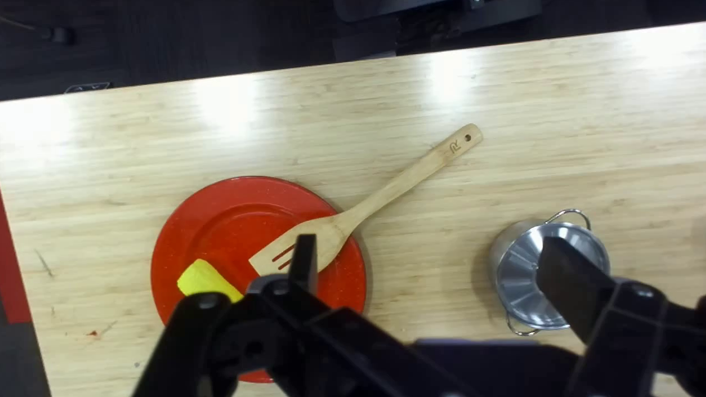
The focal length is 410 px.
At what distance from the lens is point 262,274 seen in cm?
46.3

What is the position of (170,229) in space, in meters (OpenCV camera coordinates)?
(-0.212, 0.036, 0.478)

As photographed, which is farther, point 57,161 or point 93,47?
point 93,47

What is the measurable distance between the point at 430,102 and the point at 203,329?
413 millimetres

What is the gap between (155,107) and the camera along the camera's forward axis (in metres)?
0.476

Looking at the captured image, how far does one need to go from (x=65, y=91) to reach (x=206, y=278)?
1.222m

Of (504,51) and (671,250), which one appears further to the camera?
(671,250)

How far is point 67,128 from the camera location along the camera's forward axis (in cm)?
48.2

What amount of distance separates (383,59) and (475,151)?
148 millimetres

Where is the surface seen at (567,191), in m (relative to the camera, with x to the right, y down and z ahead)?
(0.251, -0.009, 0.479)

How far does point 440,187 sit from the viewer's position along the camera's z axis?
0.482 metres

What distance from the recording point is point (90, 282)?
51.2 cm

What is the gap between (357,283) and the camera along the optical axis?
0.481 metres

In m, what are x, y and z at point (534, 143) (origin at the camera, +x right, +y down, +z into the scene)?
(0.208, -0.063, 0.470)

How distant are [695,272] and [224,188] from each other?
0.570 metres

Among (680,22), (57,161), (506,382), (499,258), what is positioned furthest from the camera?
(680,22)

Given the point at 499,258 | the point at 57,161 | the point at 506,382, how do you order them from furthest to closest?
the point at 57,161
the point at 499,258
the point at 506,382

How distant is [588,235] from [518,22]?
1.031 metres

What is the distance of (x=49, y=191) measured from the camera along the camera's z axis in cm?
49.5

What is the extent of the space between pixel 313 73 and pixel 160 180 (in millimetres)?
221

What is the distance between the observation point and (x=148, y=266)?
50.6 cm

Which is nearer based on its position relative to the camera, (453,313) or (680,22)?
(453,313)

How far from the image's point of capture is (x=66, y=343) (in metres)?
0.527
